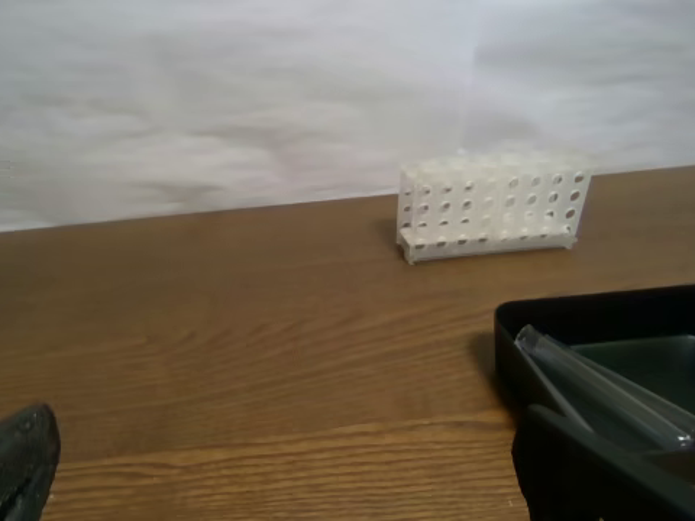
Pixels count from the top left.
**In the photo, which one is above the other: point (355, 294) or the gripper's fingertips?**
Point (355, 294) appears above the gripper's fingertips in the photo.

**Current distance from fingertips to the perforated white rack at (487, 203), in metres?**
The gap is 0.429 m.

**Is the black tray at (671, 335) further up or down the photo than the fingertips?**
The black tray at (671, 335) is further up in the photo.

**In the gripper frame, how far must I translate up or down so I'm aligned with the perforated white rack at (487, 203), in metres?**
Move 0.081 m down.

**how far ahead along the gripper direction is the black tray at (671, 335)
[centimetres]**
The black tray at (671, 335): 24.7 cm.

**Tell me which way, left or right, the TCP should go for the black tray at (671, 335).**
From what I can see, right.

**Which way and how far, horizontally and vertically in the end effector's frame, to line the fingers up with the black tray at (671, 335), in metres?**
It's 0.288 m right and 0.139 m down.

